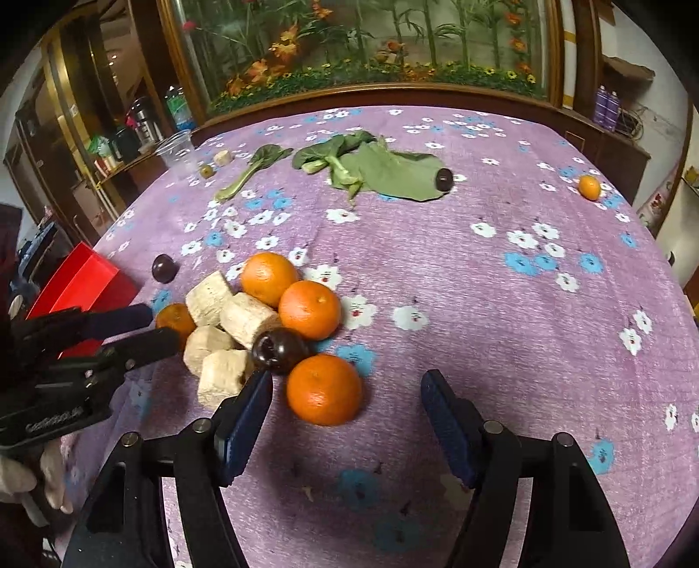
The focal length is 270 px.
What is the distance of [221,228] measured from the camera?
247 mm

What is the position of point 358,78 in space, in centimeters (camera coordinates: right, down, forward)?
(6.1, -100.5, 89.9)

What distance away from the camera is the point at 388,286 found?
0.555ft

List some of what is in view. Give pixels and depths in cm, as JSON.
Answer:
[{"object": "dark plum", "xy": [280, 351], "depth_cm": 12.2}]

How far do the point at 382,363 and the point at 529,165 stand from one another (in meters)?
0.335

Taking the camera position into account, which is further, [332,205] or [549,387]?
[332,205]

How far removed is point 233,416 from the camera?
7.9 cm

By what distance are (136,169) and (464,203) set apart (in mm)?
1804

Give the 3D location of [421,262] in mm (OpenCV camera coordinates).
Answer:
(53, -27, 179)

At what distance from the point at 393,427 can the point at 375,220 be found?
0.160 m

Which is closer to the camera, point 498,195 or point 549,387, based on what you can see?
point 549,387

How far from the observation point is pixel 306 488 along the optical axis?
10.3 cm

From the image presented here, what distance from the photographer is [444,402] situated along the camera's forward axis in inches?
3.43

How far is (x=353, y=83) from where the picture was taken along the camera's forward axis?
0.920m

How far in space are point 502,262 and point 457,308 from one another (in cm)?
5.8

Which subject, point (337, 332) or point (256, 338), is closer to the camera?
point (256, 338)

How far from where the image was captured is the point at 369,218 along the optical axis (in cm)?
21.6

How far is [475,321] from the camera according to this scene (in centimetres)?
14.4
